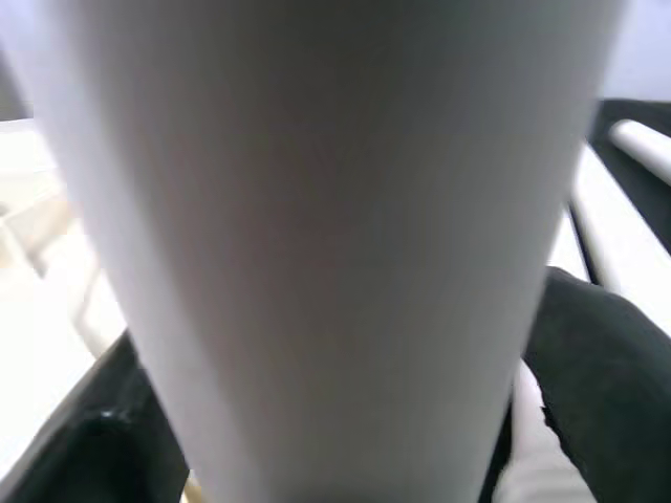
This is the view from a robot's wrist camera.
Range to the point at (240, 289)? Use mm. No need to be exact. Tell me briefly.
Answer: The point at (240, 289) has a depth from the camera of 48 mm.
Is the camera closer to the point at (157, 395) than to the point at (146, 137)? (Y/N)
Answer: N
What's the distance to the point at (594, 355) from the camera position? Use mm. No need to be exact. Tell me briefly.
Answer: The point at (594, 355) lies at roughly 65 mm from the camera.
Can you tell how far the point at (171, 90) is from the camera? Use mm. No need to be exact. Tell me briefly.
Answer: From the lens, the point at (171, 90) is about 39 mm away.
